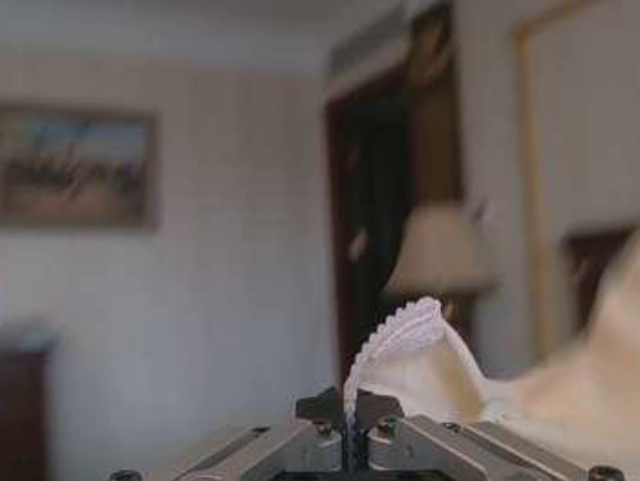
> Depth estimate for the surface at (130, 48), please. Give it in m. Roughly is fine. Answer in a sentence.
The distance between the camera and the surface at (130, 48) comes out to 3.6 metres.
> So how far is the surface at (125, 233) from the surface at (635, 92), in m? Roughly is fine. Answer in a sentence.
The segment joining the surface at (125, 233) and the surface at (635, 92) has a length of 2.3 metres.
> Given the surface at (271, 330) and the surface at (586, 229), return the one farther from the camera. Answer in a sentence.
Comparing how far the surface at (271, 330) and the surface at (586, 229) are from the camera, the farther is the surface at (271, 330).
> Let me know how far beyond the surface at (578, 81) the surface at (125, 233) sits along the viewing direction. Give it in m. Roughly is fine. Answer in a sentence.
Subtracting the depth of the surface at (578, 81) from that of the surface at (125, 233) gives 1.0 metres.
